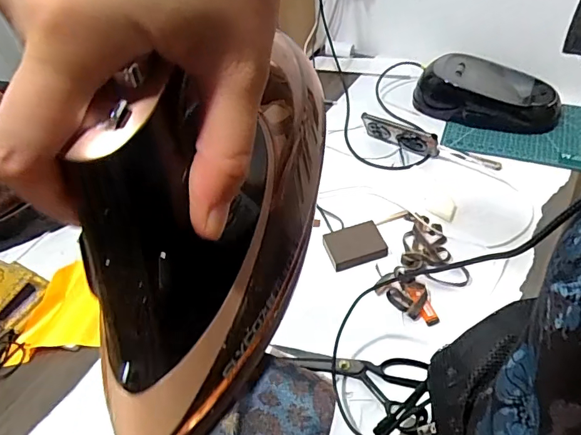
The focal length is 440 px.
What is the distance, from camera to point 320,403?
8.65 inches

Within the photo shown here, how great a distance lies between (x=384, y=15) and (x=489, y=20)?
1.369 feet

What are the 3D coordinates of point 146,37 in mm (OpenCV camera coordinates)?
(-40, -51, 124)

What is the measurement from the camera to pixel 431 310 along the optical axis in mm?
690

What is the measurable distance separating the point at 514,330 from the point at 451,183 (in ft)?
1.68

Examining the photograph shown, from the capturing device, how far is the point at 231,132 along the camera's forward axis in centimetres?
14.8

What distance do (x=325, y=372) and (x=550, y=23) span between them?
55.74 inches

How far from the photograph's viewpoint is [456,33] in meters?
1.41

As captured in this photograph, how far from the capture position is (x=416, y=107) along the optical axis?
1.07m

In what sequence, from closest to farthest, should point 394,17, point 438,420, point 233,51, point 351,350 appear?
point 233,51, point 438,420, point 351,350, point 394,17

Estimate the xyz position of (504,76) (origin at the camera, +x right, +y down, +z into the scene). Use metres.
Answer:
(0.478, -0.315, 0.987)

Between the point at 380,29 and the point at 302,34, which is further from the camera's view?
the point at 380,29

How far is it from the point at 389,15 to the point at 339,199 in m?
0.68

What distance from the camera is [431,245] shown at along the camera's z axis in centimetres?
77.4

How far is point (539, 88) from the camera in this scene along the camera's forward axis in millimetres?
953

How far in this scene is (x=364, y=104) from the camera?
3.580 feet

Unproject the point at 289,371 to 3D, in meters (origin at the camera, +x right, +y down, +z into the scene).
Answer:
(0.000, 0.076, 0.219)

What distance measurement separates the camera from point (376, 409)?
1.986ft

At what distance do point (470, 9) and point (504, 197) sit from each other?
782mm

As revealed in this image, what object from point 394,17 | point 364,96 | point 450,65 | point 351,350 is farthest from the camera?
point 394,17

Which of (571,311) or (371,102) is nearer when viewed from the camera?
(571,311)

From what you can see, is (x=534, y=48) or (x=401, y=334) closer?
(x=401, y=334)

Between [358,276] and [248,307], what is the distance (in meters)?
0.59
